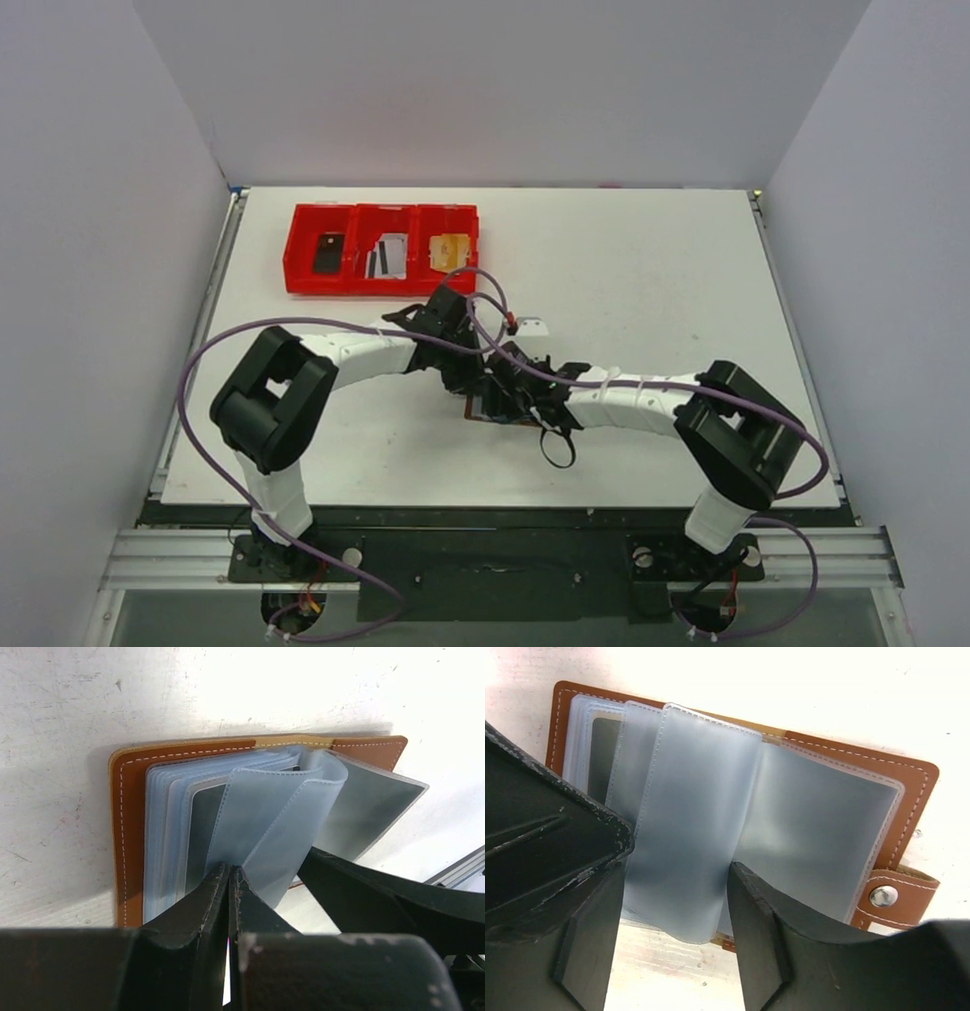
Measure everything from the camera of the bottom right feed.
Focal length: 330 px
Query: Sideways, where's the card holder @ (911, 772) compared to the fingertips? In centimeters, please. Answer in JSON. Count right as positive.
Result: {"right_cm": 9.6}
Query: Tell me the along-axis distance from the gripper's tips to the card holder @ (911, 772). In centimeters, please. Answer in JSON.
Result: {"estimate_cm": 2.0}
